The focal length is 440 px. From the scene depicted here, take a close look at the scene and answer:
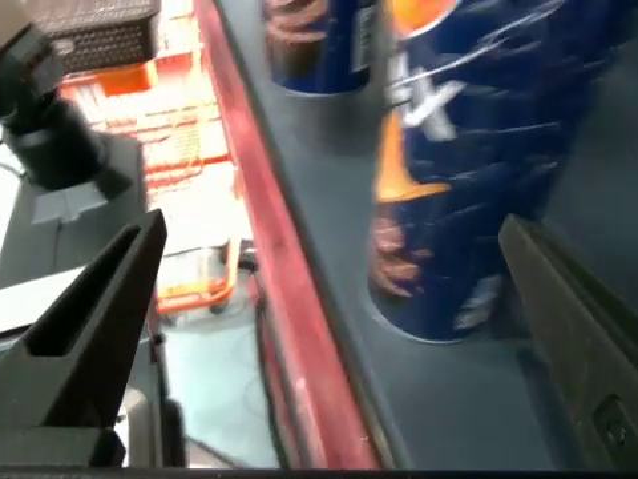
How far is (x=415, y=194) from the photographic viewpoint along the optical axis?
14.9 cm

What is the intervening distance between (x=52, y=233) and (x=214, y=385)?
90.2cm

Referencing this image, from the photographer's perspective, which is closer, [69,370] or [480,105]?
[69,370]

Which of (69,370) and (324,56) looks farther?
(324,56)

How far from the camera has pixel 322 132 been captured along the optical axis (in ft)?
1.064

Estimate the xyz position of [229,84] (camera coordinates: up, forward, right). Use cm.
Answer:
(14.1, 39.4, -8.2)

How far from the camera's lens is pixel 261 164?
315 mm

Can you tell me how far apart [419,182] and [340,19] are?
0.154 meters

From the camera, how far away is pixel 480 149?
12.5 centimetres

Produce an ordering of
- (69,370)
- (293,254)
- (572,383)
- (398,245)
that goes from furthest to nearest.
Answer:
(293,254)
(398,245)
(572,383)
(69,370)

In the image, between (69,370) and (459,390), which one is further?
(459,390)

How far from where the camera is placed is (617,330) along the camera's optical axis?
82 millimetres

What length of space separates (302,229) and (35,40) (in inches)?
12.13

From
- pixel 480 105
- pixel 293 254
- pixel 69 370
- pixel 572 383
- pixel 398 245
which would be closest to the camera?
pixel 69 370

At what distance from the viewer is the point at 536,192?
0.463ft

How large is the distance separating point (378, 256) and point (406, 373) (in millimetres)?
58

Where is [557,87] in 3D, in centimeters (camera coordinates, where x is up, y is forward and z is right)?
(3.7, 10.9, 5.9)

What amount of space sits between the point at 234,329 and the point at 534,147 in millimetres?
1255

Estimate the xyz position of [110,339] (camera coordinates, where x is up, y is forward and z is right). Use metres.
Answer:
(-0.020, 0.085, -0.042)

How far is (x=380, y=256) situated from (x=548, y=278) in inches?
3.74

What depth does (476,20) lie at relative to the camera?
100 mm

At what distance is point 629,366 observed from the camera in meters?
0.075

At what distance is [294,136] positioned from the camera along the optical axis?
12.74 inches
